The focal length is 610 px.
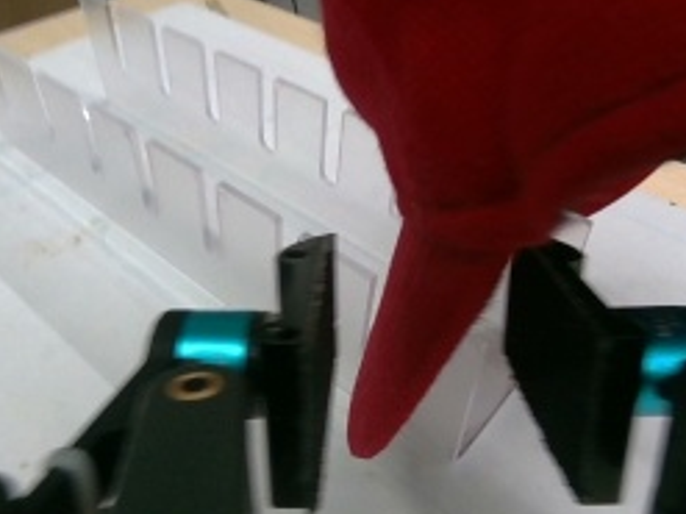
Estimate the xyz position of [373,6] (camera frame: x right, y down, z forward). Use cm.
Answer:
(0.4, -2.9, 7.1)

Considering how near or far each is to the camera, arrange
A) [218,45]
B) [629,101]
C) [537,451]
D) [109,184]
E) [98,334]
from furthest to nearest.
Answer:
[218,45] > [109,184] > [98,334] > [537,451] > [629,101]

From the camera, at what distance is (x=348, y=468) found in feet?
0.652

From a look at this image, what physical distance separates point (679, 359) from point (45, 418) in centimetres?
20.7

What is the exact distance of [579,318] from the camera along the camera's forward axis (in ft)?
0.266

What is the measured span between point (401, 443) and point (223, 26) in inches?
14.05

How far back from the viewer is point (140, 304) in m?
0.252

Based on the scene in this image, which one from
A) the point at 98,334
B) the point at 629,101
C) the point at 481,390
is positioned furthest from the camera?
the point at 98,334

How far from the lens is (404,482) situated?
0.195 meters

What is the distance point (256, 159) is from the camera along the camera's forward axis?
0.305m

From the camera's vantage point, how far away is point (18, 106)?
0.968ft

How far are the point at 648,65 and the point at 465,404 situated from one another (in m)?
0.137

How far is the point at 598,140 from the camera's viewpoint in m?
0.064

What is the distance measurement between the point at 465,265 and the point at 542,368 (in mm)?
21

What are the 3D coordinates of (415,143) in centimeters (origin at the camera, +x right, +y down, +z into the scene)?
(0.9, -1.4, 7.6)

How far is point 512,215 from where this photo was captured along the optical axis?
7.8 centimetres

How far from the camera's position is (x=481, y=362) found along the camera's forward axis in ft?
0.548

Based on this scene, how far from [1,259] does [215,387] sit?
9.66 inches

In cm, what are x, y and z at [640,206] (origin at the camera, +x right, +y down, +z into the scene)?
(15.0, -2.5, 29.9)

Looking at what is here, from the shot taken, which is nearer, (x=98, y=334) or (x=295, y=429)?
(x=295, y=429)

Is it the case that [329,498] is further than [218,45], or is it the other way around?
[218,45]

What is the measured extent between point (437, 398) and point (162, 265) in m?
0.142

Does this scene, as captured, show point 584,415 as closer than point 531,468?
Yes
